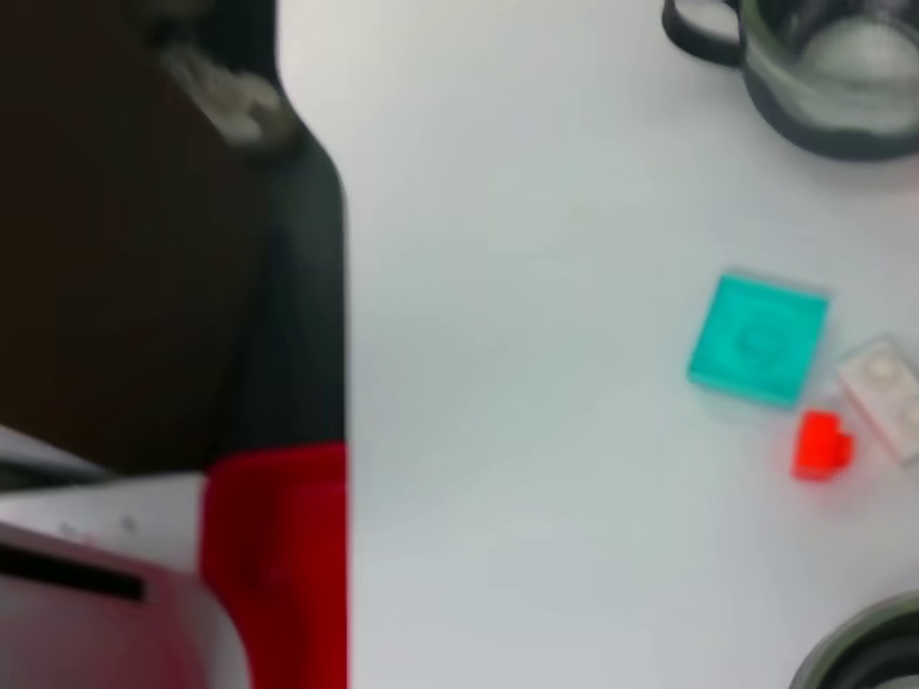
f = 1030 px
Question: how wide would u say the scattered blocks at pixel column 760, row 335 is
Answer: Roughly 3.2 cm

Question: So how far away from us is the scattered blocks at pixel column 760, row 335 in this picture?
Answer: Roughly 29.9 cm

